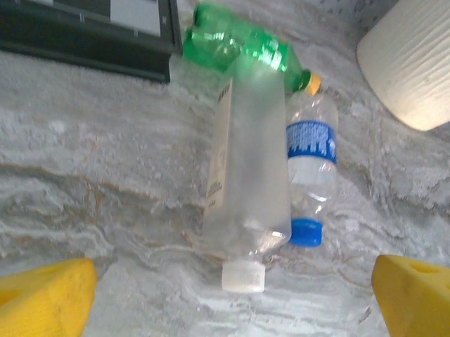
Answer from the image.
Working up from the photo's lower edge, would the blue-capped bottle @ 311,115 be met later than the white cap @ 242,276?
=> yes
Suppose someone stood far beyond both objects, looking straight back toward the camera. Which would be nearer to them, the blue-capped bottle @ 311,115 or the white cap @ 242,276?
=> the blue-capped bottle
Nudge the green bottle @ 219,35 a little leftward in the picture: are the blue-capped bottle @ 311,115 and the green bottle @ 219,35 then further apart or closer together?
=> further apart
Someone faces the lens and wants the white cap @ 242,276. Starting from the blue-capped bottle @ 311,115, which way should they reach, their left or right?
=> right
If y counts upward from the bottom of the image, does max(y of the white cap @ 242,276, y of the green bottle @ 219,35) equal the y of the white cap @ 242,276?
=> no
